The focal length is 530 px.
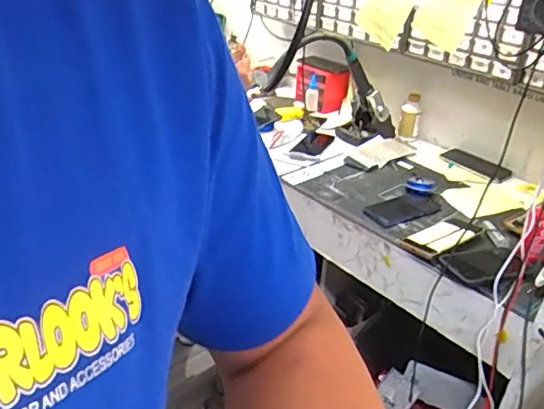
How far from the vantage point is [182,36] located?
0.699 ft

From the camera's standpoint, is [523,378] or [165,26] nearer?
[165,26]

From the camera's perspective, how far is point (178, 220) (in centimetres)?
20.8

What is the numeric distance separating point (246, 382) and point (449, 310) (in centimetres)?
68.0

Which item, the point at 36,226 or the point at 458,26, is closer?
the point at 36,226

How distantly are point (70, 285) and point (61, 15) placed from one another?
0.088m

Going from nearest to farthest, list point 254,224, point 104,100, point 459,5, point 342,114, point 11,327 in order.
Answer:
point 11,327, point 104,100, point 254,224, point 459,5, point 342,114

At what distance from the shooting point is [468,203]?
114.6 centimetres

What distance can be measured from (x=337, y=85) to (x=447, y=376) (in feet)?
2.439

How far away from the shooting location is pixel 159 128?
0.199 metres

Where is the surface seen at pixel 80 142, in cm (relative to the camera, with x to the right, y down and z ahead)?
(-6.1, -2.0, 16.9)

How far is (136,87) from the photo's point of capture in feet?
0.630

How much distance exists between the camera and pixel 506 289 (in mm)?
830

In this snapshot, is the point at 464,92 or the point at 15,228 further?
the point at 464,92

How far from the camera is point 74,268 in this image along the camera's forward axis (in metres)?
0.159

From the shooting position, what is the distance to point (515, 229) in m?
0.958

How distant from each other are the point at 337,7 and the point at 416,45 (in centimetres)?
23.0

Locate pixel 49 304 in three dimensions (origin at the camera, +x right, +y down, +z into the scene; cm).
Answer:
(-6.3, 2.8, 15.0)

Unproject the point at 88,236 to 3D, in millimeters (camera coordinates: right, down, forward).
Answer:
(-57, 10, 166)

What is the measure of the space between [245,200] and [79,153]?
0.114 meters

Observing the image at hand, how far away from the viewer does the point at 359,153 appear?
3.944 ft

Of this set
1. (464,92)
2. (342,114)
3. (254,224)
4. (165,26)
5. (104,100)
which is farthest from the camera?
(342,114)
